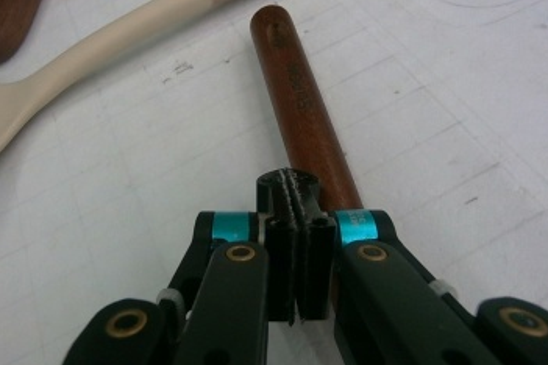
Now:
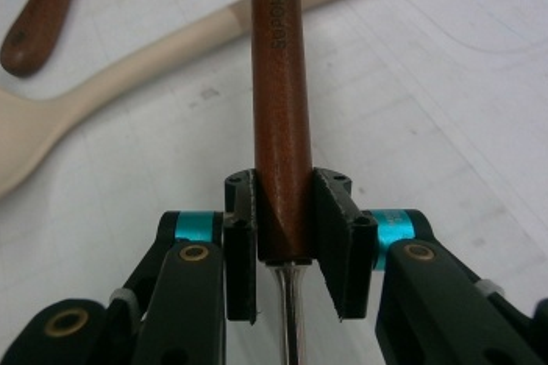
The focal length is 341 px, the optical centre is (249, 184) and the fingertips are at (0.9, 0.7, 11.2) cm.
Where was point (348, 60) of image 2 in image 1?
[326, 25]
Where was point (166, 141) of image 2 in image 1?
[138, 117]
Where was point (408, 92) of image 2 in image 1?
[389, 53]
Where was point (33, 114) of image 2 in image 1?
[0, 98]
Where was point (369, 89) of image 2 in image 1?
[348, 53]
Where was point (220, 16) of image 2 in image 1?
out of view
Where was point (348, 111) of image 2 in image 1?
[326, 76]
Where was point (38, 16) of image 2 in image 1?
[8, 1]
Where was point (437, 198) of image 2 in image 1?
[425, 158]
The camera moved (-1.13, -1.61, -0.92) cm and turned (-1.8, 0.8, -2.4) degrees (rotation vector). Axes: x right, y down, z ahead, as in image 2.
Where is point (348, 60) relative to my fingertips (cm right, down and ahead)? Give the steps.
In image 1: (326, 25)
Lens distortion: small
Corrected for the turn = (326, 25) rotated by (1.8, -0.8, 2.4) degrees = (329, 16)
Parallax in y = 16 - 60 = -44 px
Pixels from centre = 16 - 184 = -168 px
Depth = (focal length · move down - pixels from centre · move ahead) / parallax = (341 · (-1.61) - (-168) · (-0.92)) / (-44) = (-549.01 - 154.56) / (-44) = -703.57 / (-44) = 16.0 cm
Right of the camera = (x - centre x) · depth / focal length = (348 - 249) · 16.0 / 341 = 4.6 cm
Down from the camera = (y - centre y) · depth / focal length = (60 - 184) · 16.0 / 341 = -5.8 cm
From the fingertips = (right, down, depth) - fingertips = (4.6, -5.8, 16.0) - (0.9, 0.7, 11.2) = (3.7, -6.5, 4.8) cm
Between the fingers? no
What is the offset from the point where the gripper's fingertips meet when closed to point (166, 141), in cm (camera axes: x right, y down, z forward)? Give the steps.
In image 1: (138, 117)
Lens distortion: small
Corrected for the turn = (138, 117) rotated by (1.8, -0.8, 2.4) degrees = (135, 101)
Parallax in y = 101 - 141 = -40 px
Pixels from centre = 101 - 184 = -83 px
Depth = (focal length · move down - pixels from centre · move ahead) / parallax = (341 · (-1.61) - (-83) · (-0.92)) / (-40) = (-549.01 - 76.36) / (-40) = -625.37 / (-40) = 15.6 cm
Right of the camera = (x - centre x) · depth / focal length = (166 - 249) · 15.6 / 341 = -3.8 cm
Down from the camera = (y - centre y) · depth / focal length = (141 - 184) · 15.6 / 341 = -2.0 cm
From the fingertips = (right, down, depth) - fingertips = (-3.8, -2.0, 15.6) - (0.9, 0.7, 11.2) = (-4.7, -2.7, 4.4) cm
Between the fingers? no
